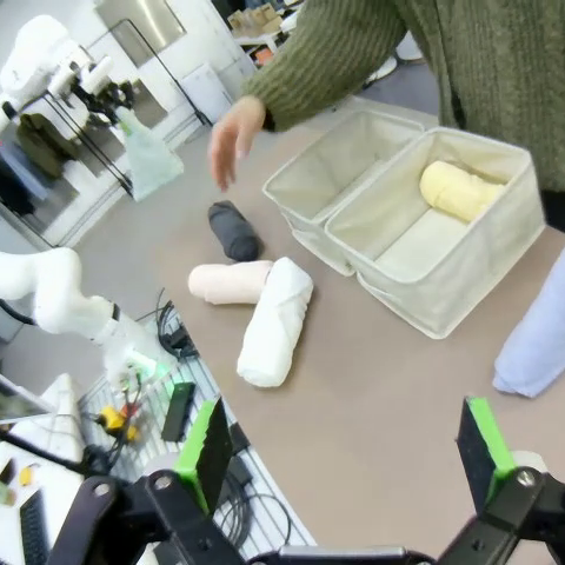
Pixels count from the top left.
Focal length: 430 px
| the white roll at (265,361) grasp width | 8.2 cm. |
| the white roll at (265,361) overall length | 22.0 cm. |
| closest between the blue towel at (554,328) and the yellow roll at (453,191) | The blue towel. |
